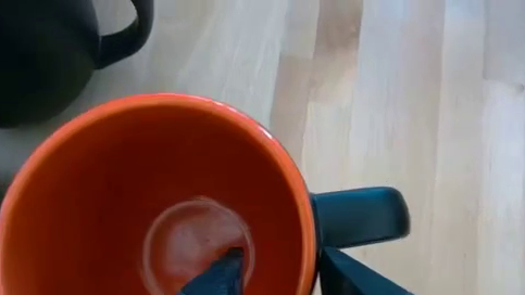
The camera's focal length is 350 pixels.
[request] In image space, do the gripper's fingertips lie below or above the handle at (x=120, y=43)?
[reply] below
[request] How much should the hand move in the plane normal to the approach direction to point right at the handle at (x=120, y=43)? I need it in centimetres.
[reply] left by 7.9 centimetres / up by 7.0 centimetres
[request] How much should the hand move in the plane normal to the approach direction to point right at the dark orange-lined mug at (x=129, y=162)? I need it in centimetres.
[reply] left by 5.1 centimetres / up by 2.6 centimetres
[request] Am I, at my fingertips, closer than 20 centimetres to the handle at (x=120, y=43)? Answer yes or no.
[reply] yes
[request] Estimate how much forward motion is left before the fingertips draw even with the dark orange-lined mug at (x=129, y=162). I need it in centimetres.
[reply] approx. 2.2 centimetres
